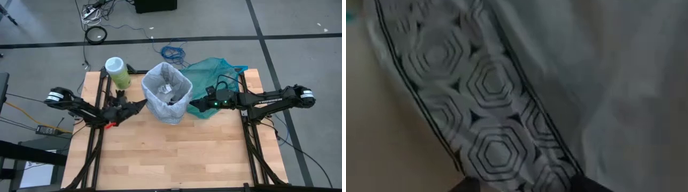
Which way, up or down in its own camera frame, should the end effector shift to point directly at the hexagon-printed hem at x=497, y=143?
Up

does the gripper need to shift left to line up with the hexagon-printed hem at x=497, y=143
Yes

